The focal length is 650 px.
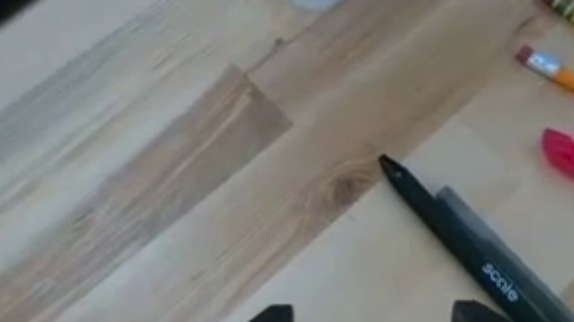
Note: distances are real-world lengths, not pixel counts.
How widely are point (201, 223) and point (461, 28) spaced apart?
0.511 ft

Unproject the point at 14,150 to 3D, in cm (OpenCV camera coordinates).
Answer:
(-11.3, -0.4, 27.5)

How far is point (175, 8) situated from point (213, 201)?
96mm

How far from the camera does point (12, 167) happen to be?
271 mm

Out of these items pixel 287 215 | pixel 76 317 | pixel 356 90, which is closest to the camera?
pixel 76 317

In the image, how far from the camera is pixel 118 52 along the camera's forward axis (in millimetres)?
296

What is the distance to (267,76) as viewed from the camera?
29.6 centimetres

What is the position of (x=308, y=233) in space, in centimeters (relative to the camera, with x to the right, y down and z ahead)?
(0.9, 3.0, 26.7)

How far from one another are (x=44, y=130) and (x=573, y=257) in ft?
0.761

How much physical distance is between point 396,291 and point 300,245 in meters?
0.043

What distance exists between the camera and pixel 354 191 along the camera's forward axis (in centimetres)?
27.5

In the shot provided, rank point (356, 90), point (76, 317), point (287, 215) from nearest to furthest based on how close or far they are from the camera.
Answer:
1. point (76, 317)
2. point (287, 215)
3. point (356, 90)

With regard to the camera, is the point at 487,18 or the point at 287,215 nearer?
the point at 287,215

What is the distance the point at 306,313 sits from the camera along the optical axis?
0.254 m

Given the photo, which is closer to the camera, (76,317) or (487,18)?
(76,317)

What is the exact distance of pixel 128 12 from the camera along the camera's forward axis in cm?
30.5

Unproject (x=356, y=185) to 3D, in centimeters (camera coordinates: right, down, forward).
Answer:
(3.0, 1.1, 27.7)

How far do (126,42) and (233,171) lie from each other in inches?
3.10

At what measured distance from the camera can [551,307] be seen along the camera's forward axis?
0.255 metres

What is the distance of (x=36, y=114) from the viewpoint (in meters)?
0.282

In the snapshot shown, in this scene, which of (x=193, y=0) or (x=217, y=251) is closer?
(x=217, y=251)

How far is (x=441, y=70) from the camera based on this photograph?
302 mm

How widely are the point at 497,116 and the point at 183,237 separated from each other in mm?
151
